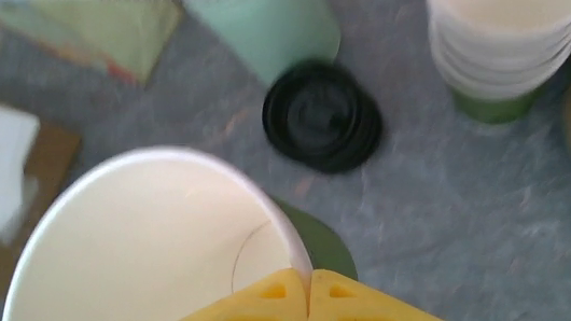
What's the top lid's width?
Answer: 105mm
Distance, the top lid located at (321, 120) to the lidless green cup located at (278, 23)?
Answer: 90mm
